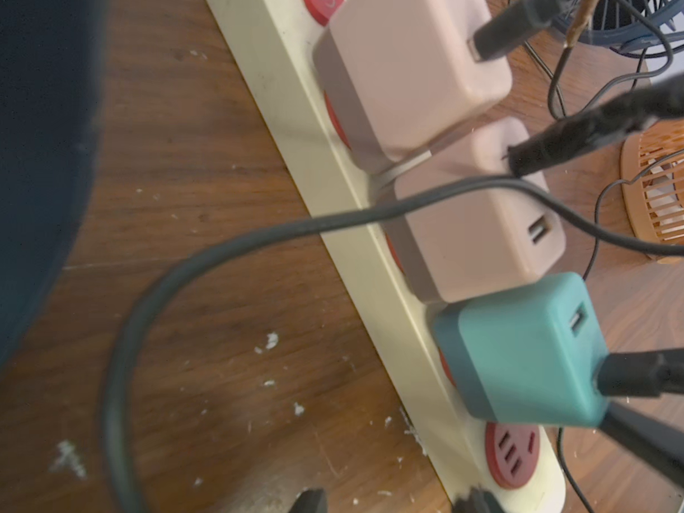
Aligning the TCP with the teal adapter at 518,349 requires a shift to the right.
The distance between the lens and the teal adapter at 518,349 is 0.12 metres.
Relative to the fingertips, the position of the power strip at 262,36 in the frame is higher.
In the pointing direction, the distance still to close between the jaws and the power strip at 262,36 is 0.09 metres.
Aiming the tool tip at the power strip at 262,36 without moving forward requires 0.05 metres to the left and 0.10 metres up.
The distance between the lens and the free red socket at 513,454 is 0.16 metres.
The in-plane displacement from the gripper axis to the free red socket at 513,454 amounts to 0.05 metres to the right and 0.04 metres down.
